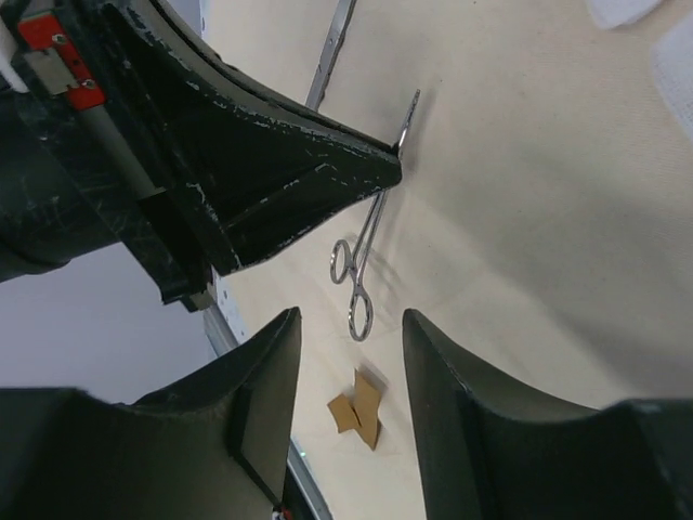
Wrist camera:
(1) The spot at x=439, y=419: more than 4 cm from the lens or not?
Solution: Yes
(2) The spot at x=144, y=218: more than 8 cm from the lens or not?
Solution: Yes
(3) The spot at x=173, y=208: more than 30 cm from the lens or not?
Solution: No
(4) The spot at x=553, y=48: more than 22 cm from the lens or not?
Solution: No
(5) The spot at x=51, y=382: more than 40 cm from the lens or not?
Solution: Yes
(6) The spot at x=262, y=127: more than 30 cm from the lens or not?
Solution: No
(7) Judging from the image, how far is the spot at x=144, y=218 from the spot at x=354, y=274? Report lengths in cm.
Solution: 14.8 cm
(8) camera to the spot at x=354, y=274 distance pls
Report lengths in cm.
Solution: 25.8 cm
